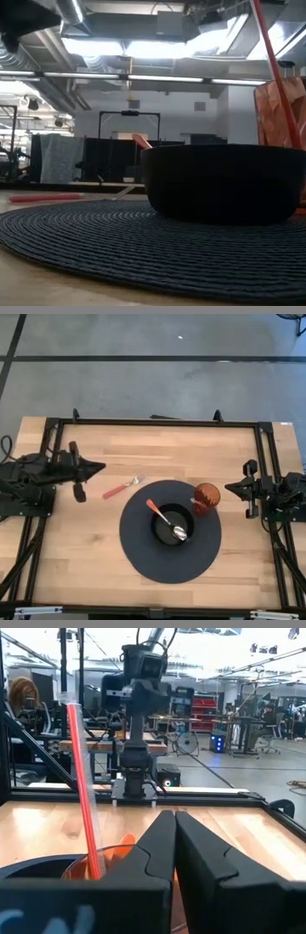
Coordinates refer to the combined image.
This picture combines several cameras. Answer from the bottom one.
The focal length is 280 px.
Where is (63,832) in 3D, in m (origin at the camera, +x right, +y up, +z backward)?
(-0.185, -0.107, -0.569)

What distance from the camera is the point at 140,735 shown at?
0.693m

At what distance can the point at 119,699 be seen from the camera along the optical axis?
0.526 metres

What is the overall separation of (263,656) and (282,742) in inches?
67.27

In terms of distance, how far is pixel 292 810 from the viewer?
764mm

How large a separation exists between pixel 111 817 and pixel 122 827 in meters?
0.058

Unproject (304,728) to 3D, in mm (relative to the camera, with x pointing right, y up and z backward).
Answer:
(2957, 1020, -5436)

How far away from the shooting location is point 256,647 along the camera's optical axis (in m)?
5.096

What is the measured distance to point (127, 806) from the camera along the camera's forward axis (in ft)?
2.429

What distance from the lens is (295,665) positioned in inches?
204.62

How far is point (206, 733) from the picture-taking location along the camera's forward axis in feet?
18.003

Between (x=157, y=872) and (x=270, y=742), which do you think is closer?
(x=157, y=872)

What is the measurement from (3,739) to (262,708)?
5543 mm

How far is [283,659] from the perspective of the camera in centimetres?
518.1

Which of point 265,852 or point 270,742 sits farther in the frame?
point 270,742

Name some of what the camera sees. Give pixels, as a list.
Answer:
- red straw (83,785)

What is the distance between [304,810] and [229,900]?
12.974 feet

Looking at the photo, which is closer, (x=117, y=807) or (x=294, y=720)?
(x=117, y=807)
